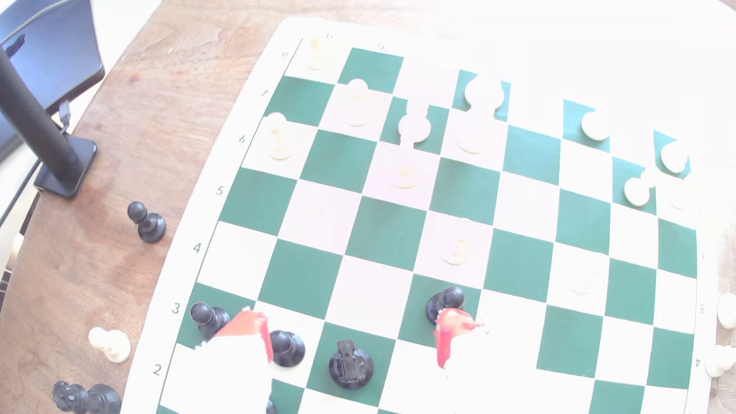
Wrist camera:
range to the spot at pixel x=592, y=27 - 317 mm
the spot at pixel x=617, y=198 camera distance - 262 mm
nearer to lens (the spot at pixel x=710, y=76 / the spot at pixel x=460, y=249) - the spot at pixel x=460, y=249
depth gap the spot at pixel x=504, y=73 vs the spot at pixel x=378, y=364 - 66 mm
